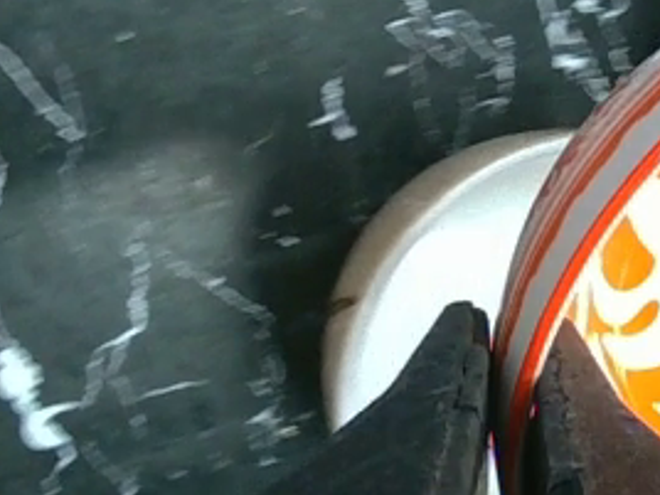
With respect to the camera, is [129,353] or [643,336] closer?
[643,336]

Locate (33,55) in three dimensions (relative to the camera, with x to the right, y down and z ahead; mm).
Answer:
(-66, -44, 258)

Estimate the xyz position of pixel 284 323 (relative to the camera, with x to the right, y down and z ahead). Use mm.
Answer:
(-11, 20, 294)

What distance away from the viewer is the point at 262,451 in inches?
11.94

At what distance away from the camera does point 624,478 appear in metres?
0.084

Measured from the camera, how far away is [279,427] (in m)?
0.302

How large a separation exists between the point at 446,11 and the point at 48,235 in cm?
11.4

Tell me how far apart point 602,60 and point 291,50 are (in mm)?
90

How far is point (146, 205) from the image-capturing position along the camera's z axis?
275 millimetres

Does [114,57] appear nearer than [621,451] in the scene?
No

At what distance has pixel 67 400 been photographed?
0.284m

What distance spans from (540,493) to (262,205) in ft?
0.618

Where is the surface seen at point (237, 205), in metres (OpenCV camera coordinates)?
(-0.022, -0.011, 0.281)

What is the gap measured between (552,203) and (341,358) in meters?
0.117

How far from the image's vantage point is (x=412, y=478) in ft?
0.283

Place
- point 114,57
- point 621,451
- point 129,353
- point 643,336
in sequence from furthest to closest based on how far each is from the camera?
point 129,353 > point 114,57 > point 643,336 > point 621,451

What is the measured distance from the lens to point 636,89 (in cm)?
11.8

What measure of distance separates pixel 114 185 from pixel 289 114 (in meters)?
0.046

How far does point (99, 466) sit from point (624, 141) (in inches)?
8.35

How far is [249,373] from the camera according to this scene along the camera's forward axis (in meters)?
0.295

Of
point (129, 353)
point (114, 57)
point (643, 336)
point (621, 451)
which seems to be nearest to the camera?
point (621, 451)

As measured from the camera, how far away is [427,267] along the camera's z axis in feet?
0.744
